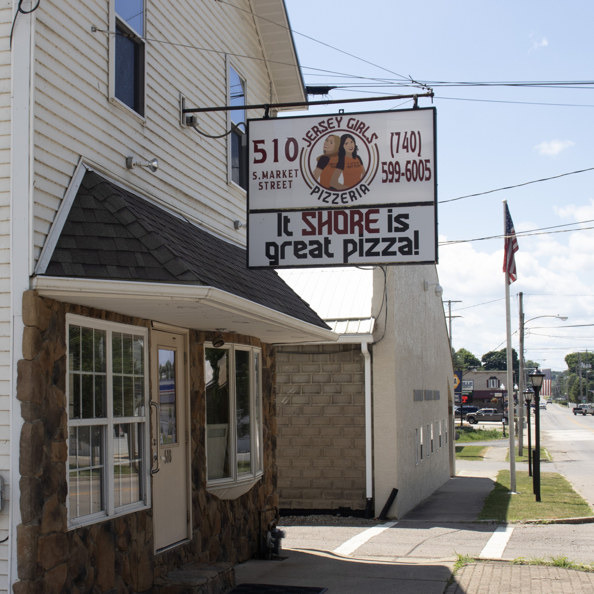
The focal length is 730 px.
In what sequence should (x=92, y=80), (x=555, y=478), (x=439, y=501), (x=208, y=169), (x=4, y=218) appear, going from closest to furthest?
(x=4, y=218) < (x=92, y=80) < (x=208, y=169) < (x=439, y=501) < (x=555, y=478)

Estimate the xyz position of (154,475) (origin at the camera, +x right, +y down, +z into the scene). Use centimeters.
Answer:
(-137, 171, 693)

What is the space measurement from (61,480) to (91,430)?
63cm

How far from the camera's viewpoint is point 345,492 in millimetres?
14041

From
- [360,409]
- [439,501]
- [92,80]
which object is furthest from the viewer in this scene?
[439,501]

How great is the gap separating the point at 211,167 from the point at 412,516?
8852 millimetres

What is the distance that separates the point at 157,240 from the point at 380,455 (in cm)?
939

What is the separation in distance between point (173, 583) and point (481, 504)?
38.4 feet

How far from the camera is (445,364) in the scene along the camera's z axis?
24.9 meters

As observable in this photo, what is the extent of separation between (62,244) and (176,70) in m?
3.68

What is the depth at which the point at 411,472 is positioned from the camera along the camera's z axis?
15540 mm

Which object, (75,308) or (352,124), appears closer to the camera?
(75,308)

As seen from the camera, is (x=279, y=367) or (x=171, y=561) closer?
(x=171, y=561)

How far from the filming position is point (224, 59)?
10009 mm

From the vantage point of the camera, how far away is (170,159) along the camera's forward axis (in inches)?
317

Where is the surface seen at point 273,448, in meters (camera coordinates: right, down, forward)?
(-0.34, 2.17, 10.33)

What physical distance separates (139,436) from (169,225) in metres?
2.03

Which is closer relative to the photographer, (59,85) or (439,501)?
(59,85)

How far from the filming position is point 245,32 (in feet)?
36.2

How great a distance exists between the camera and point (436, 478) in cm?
2049

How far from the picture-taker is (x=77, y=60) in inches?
246

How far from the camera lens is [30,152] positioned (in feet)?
17.5

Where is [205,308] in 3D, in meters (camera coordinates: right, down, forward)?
(-0.76, 0.10, 5.99)
